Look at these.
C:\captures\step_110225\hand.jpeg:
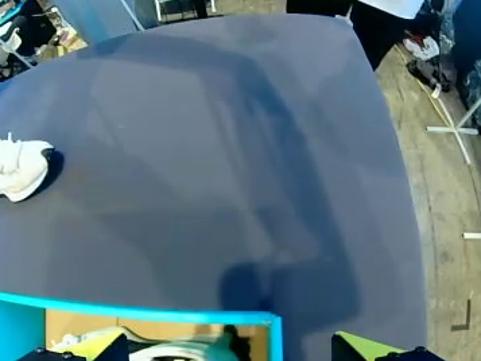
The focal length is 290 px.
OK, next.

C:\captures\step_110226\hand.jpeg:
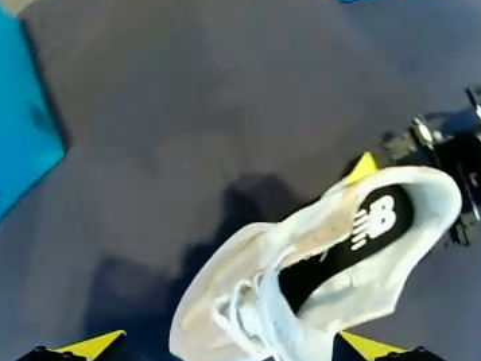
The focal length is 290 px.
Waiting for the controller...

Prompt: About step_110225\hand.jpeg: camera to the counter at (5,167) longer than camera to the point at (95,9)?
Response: No

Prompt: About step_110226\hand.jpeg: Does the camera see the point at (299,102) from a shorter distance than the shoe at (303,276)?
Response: No

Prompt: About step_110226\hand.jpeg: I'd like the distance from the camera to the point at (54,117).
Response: Maybe 29.4 cm.

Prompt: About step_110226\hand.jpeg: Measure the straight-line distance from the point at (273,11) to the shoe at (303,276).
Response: Looks like 31.8 cm.

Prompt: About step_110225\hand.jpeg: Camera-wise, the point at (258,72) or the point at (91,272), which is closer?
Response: Should be the point at (91,272).

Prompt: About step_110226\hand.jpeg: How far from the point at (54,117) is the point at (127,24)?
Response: About 15.1 cm.

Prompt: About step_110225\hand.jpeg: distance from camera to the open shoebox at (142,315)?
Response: Roughly 22.1 cm.

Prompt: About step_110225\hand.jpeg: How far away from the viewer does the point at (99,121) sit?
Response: 50.9 cm, roughly.

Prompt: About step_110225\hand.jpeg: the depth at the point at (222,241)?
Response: Around 38.8 cm.

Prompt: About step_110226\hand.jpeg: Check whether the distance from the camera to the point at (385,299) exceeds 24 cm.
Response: No

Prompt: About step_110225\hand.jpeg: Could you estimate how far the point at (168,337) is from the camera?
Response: 32.9 cm from the camera.

